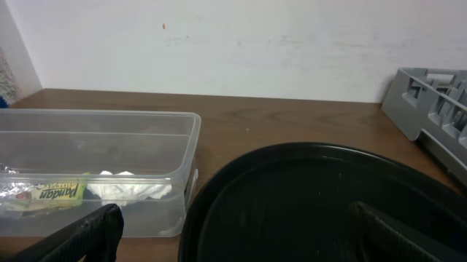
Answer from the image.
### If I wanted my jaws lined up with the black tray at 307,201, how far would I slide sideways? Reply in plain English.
Best guess: 95 millimeters right.

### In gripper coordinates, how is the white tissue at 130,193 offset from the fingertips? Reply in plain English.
It's 95 millimeters left, 73 millimeters down and 97 millimeters forward in the gripper's frame.

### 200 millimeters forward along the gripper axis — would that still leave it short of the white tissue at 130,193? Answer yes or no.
no

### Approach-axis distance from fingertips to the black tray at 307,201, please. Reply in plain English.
About 166 millimeters, forward only.

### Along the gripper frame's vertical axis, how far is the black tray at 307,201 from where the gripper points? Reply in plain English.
For the arm to point straight at the black tray at 307,201, its up/down shift in gripper coordinates is 146 millimeters down.

